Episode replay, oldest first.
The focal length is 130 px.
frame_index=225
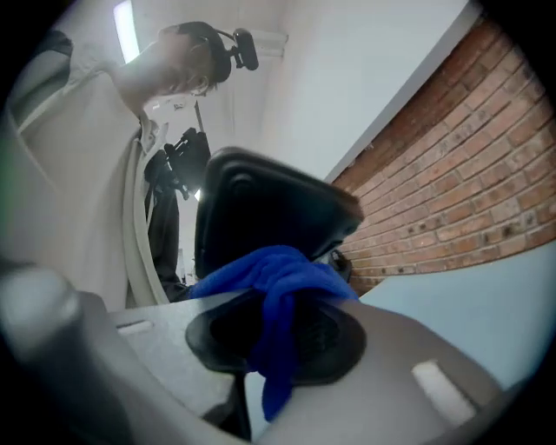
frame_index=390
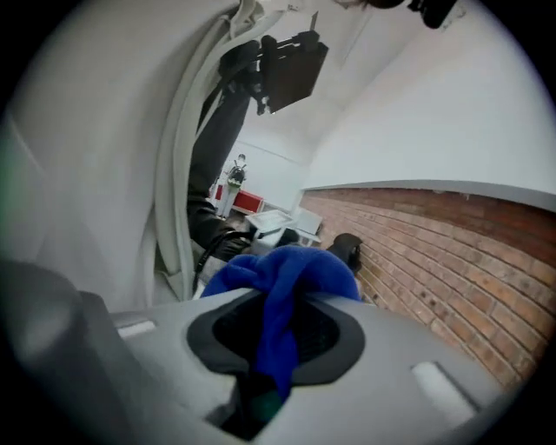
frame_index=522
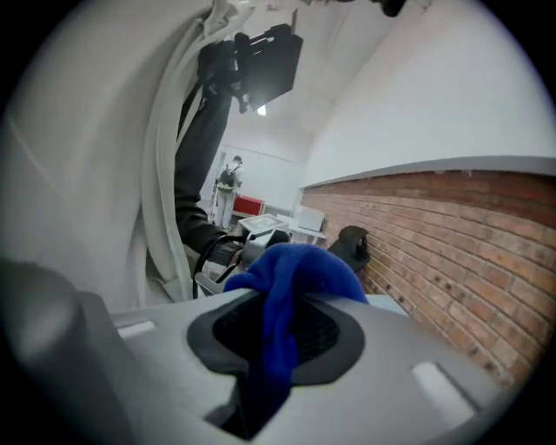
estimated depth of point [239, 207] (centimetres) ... 307.0
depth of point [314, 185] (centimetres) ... 229.0
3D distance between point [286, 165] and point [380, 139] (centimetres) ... 299.7
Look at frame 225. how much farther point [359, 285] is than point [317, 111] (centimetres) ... 12.9
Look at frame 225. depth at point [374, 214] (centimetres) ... 63.6
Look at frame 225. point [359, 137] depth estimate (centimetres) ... 48.8
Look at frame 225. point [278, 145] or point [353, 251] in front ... point [353, 251]
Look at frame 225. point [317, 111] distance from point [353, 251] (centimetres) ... 95.6
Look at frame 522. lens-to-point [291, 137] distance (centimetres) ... 331.9
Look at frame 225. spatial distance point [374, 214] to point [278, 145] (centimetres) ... 120.8
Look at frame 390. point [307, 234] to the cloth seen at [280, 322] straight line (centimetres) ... 157.7
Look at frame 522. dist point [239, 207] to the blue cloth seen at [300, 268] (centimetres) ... 314.6
